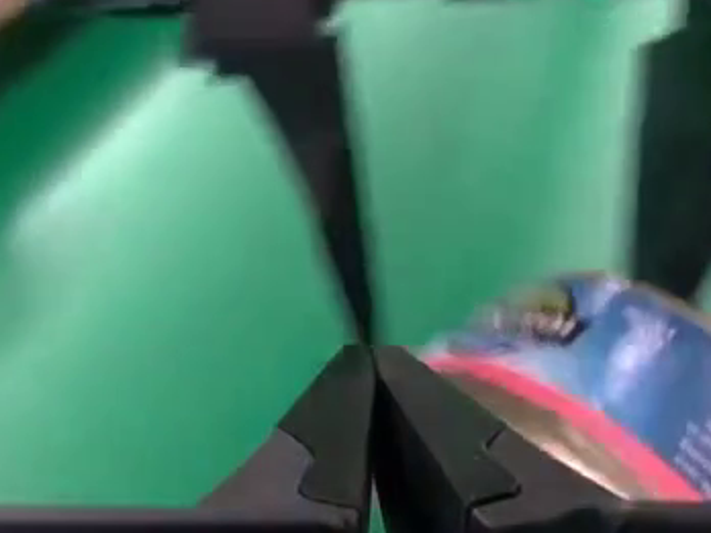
| depth order point (615, 35) vs point (319, 360) - farther | Point (615, 35). |
| depth to point (129, 262) | 0.233m. |
| 3D dist point (615, 35) to point (242, 37) | 0.230m. |
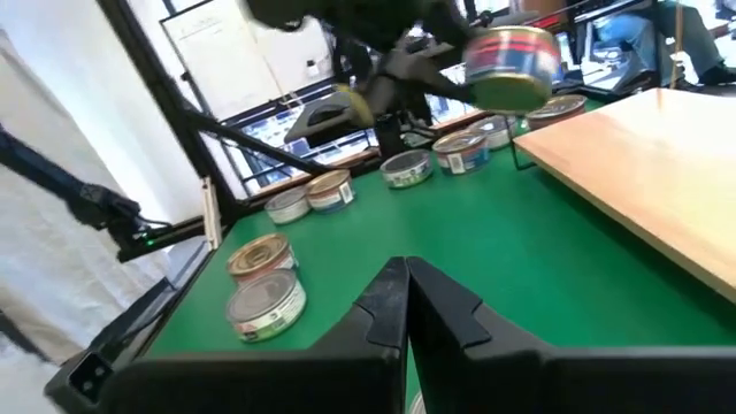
| depth order point (495, 298) vs point (645, 344) - farther | Point (495, 298). |
| depth to point (618, 212) | 0.296m. |
| 3D dist point (495, 52) to point (124, 306) | 2.350m. |
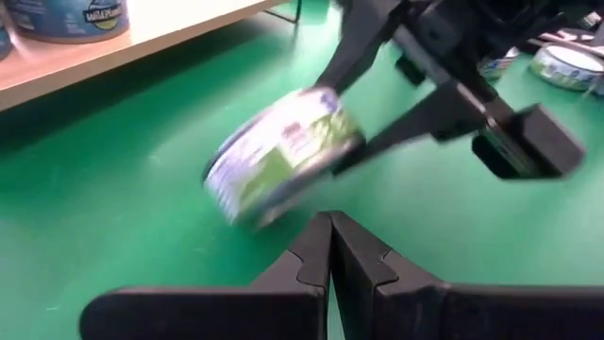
| depth order point (265, 154) vs point (393, 14) - farther | Point (393, 14). |
| depth to point (246, 120) | 0.263m. |
| 3D dist point (246, 120) to point (161, 147) | 0.073m. |
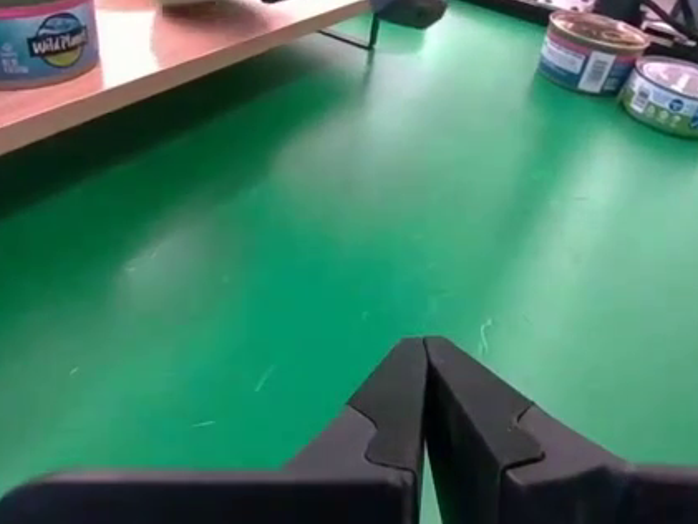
| depth order point (612, 272) vs point (352, 352) - farther | Point (612, 272). |
| depth to point (475, 410) | 0.071m. |
| 3D dist point (352, 352) to point (475, 410) | 0.146m. |
